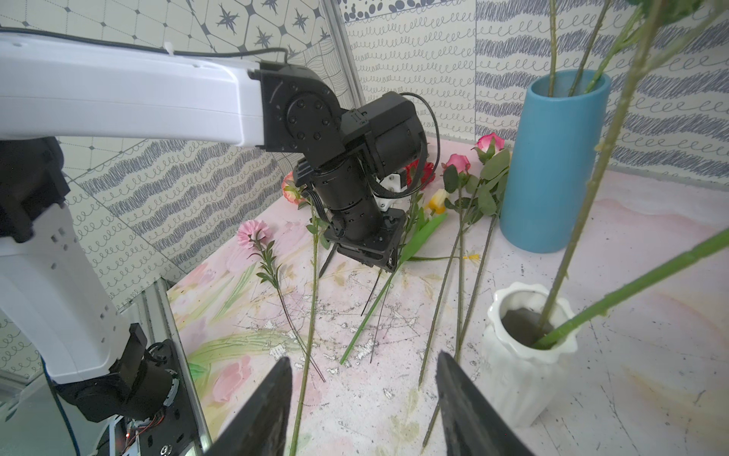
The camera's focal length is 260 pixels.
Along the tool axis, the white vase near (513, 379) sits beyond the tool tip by 0.053 m.
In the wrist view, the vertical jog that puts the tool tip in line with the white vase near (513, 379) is 0.085 m down.
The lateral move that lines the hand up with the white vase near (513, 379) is 0.106 m to the right.
